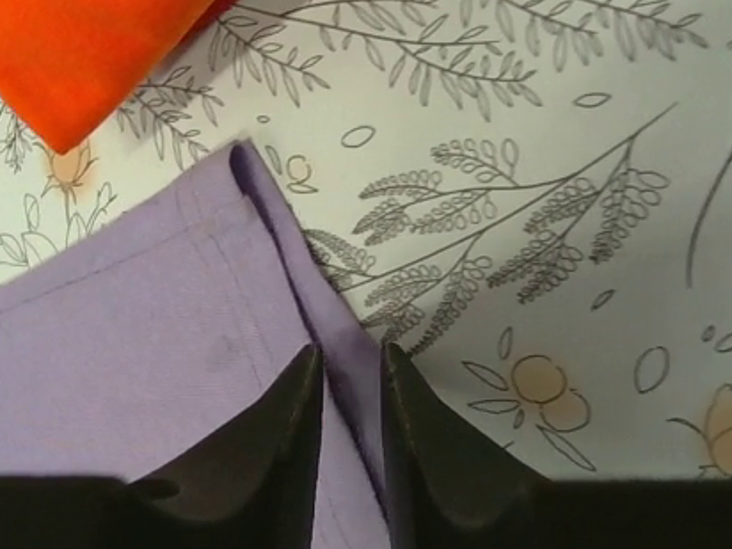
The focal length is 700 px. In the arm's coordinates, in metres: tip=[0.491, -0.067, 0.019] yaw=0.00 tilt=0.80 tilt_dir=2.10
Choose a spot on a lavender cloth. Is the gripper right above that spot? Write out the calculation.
Lavender cloth: at (102, 361)
Where the gripper would land: (366, 351)
Gap right in the picture ~ -0.085 m
Gap up in the picture ~ -0.016 m
Picture right, in the arm's axes = (cos(yaw), sin(yaw)) = (cos(0.00), sin(0.00)) = (1.000, 0.000)
Picture up, in the arm's axes = (-sin(yaw), cos(yaw)) = (0.000, 1.000)
Move = gap right * picture right + gap up * picture up = -0.085 * (1.000, 0.000) + (-0.016) * (0.000, 1.000) = (-0.085, -0.016) m
Goal = tip + move = (0.491, -0.067) + (-0.085, -0.016) = (0.406, -0.083) m
Length of the move = sqrt((-0.085)**2 + (-0.016)**2) = 0.086 m
Lined up (within 0.02 m)? 0.086 >= 0.02, so no
